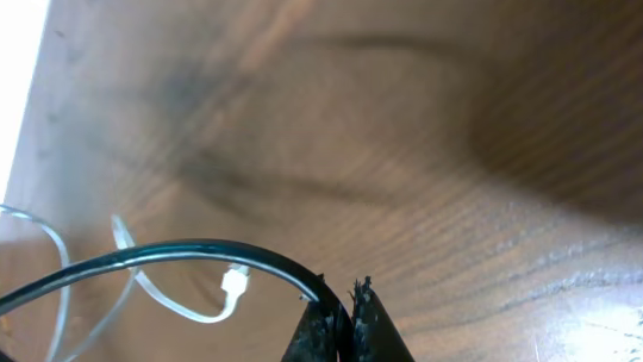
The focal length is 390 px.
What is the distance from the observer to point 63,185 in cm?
49.1

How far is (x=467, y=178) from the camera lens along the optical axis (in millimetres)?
152

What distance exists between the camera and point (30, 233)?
619mm

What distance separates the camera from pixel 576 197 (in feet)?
0.418

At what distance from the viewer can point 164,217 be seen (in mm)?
320

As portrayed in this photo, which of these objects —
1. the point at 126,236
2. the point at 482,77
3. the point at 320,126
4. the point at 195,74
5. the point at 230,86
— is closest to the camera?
the point at 482,77

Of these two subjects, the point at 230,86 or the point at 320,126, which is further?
the point at 230,86

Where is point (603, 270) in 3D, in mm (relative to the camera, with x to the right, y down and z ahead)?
(94, 30, 124)

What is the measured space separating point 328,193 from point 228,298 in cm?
12.2

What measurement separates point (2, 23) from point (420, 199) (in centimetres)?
58.2

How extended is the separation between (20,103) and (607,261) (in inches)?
29.14

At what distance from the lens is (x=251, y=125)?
238mm

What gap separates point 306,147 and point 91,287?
38.4 centimetres

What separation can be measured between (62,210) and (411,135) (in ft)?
1.641

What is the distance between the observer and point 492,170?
0.145m

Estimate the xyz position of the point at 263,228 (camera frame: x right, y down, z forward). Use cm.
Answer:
(-3.5, 2.9, 23.8)

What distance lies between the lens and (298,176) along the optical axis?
0.704 feet

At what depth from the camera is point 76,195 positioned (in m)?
0.460

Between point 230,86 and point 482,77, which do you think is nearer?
point 482,77

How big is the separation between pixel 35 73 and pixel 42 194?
0.167m

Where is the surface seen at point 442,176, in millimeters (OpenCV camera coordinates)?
(50, -2, 159)

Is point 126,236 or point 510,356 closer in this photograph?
point 510,356

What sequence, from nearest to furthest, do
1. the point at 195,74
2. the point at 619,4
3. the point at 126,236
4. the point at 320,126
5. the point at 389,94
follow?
the point at 619,4, the point at 389,94, the point at 320,126, the point at 195,74, the point at 126,236
